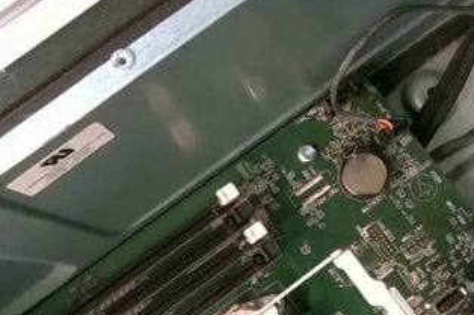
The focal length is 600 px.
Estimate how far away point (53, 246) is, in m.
0.222
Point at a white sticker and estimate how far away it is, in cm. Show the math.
Position in the image: (94, 137)
Opposite edges: (17, 192), (105, 128)
Span in pixels = √((105 - 17)² + (192 - 128)²) = 109 px
Physical span ≈ 3.0 cm
Distance = focal length × physical span / span in pixels = 600 × 3.0 / 109 = 16.5 cm
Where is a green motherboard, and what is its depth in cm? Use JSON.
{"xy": [335, 187], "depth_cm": 27.0}
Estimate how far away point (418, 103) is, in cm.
28.9
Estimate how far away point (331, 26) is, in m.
0.206
